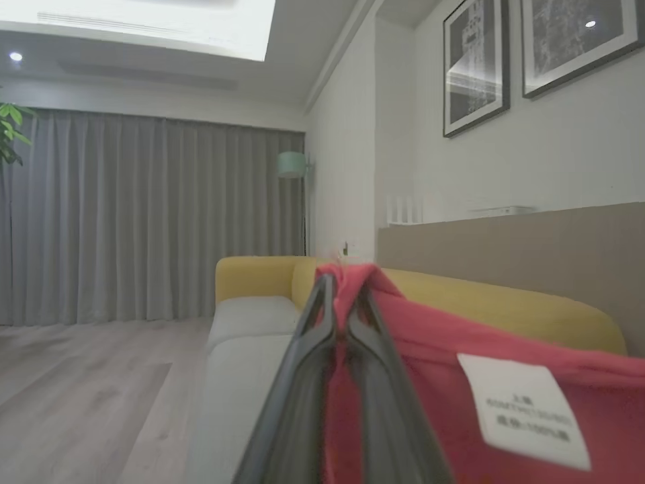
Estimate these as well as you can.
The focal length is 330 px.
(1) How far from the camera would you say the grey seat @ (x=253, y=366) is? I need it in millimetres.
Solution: 1145 millimetres
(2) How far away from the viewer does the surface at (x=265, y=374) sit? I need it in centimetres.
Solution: 105.6 centimetres
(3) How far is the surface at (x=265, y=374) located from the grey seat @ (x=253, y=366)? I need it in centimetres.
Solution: 10.5 centimetres
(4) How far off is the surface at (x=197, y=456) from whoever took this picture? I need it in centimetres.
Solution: 68.1 centimetres
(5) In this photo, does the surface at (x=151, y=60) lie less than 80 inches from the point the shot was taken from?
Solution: no
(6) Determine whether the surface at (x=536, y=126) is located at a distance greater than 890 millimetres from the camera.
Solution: yes
